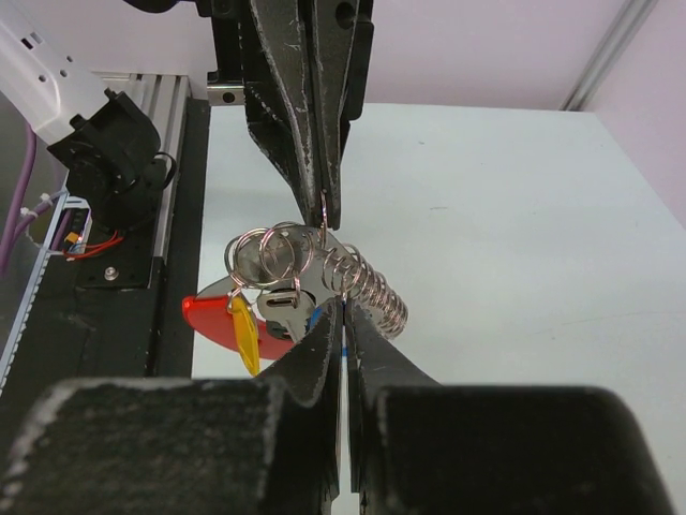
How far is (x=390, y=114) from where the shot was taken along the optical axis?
70.6cm

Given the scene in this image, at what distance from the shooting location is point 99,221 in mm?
463

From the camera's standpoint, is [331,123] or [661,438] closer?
[331,123]

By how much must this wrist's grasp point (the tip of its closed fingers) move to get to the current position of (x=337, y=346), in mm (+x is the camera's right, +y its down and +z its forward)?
(-1, 4, -48)

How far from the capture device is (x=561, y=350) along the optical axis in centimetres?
48.0

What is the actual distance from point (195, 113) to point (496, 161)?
48.1 centimetres

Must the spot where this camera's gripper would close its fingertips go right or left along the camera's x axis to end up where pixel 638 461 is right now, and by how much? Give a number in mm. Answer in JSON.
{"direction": "right", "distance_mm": 23}

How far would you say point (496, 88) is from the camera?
2.524ft

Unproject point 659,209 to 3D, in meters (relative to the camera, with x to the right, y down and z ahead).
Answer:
(0.490, -0.079, 0.651)

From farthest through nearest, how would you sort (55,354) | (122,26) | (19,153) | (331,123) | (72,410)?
(122,26) → (19,153) → (55,354) → (331,123) → (72,410)

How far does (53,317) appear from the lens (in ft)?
1.36

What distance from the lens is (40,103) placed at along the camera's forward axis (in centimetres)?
35.9

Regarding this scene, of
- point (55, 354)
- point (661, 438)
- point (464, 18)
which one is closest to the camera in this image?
point (55, 354)

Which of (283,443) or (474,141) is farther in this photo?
(474,141)

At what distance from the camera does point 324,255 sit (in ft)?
0.57

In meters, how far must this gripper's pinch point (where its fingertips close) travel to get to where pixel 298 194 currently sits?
0.06

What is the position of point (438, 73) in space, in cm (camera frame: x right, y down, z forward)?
(15.9, -32.5, 72.7)

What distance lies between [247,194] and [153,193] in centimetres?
11.4

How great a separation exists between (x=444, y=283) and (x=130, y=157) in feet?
1.22

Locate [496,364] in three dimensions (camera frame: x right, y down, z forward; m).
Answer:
(0.163, 0.114, 0.456)

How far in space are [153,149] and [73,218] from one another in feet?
0.48

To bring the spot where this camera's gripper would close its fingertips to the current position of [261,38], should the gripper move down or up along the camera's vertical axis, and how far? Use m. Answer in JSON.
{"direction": "up", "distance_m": 0.104}

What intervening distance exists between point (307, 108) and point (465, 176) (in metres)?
0.51

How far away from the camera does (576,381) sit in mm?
458

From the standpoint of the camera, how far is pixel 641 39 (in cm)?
68.0

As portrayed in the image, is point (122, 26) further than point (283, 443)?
Yes

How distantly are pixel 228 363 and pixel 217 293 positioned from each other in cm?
24.9
